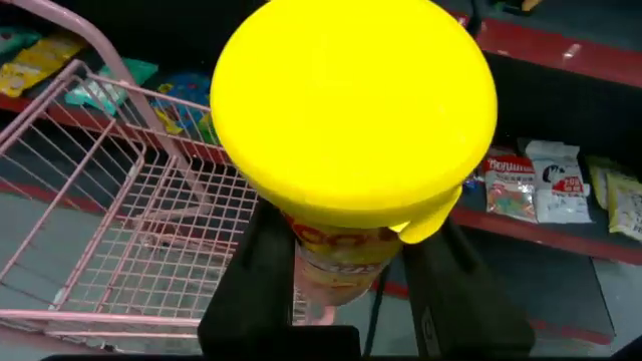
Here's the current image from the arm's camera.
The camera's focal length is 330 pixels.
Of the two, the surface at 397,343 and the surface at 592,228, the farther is the surface at 397,343.
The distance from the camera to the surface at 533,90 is thirty-three inches.
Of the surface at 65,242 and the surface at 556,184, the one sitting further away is the surface at 65,242.
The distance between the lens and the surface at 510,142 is thirty-six inches.
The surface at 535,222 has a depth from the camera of thirty-one inches.
